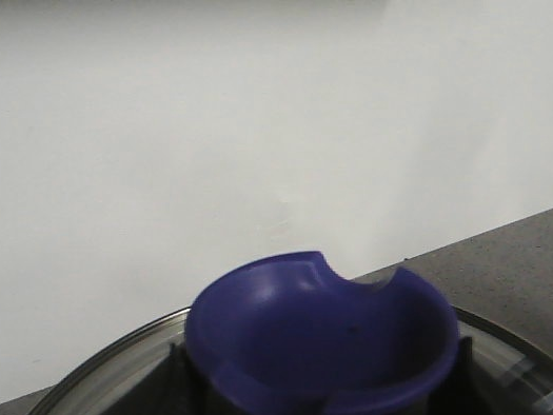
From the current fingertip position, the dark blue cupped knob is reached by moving zero millimetres to the right, eight millimetres up and three millimetres forward.
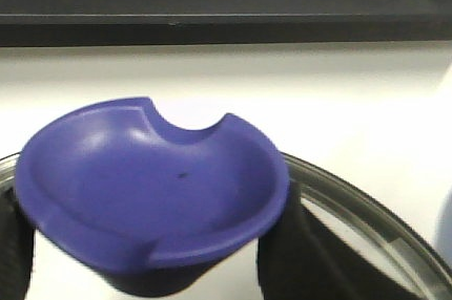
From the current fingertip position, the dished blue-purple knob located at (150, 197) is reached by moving zero millimetres to the right, three millimetres up and six millimetres forward.
